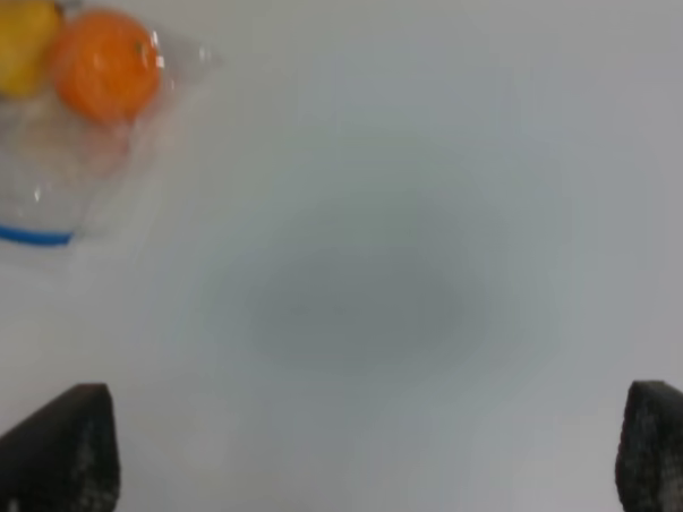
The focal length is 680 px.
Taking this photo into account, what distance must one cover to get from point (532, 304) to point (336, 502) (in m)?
0.17

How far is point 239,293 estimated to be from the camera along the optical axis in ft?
1.41

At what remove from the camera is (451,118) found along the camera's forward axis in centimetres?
50.9

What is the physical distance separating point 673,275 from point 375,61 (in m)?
0.27

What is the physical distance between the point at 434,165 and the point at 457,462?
20.9cm

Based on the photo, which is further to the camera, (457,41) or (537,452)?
(457,41)

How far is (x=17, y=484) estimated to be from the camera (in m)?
0.09

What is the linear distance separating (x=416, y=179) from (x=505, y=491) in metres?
0.21

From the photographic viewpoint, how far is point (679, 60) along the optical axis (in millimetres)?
542

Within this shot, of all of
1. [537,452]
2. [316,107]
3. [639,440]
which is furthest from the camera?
[316,107]

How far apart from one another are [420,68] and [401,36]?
0.127 feet

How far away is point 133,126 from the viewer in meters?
0.50

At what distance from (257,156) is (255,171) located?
13 millimetres

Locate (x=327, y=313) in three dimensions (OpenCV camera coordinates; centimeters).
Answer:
(-0.8, 3.5, 42.1)

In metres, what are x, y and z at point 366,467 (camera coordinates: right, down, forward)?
(0.013, 0.114, 0.370)

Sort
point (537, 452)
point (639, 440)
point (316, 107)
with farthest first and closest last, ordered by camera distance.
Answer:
1. point (316, 107)
2. point (537, 452)
3. point (639, 440)

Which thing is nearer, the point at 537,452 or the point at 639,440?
the point at 639,440

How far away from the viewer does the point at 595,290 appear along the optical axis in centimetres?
42.9

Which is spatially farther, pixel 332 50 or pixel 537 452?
pixel 332 50

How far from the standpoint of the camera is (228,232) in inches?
17.85

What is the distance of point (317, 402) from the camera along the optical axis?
39.0 centimetres

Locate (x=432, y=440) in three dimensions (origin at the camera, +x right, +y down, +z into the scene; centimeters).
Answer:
(5.0, 10.1, 37.7)

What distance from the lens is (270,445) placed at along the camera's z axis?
377mm
